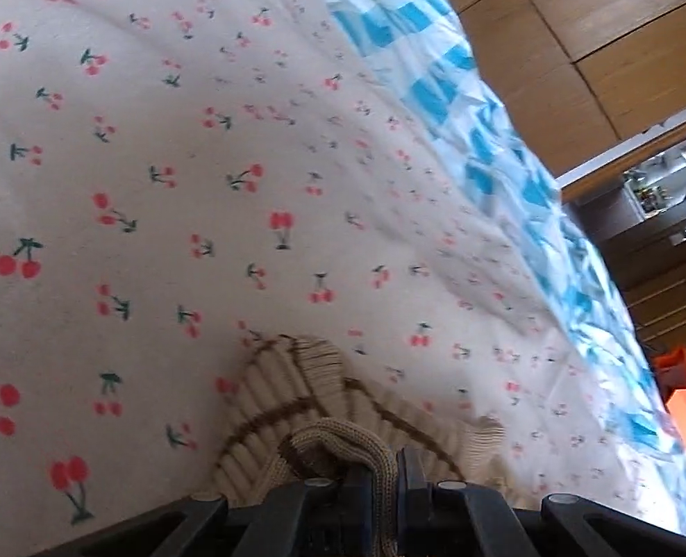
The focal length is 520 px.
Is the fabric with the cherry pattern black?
No, the fabric with the cherry pattern is white or off-white.

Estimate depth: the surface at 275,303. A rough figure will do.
9 inches

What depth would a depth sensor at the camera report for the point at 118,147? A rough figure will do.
7 inches

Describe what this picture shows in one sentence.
A black gripper holds a beige ribbed knit item with brown stripes over a pale cloth printed with red cherries, with a blue and white checked material and brown tiles or panels beyond it.

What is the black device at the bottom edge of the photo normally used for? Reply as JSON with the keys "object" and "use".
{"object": "gripper", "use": "grasping and picking up things"}

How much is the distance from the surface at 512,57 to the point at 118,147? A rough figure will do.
80 inches

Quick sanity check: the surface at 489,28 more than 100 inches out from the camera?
no

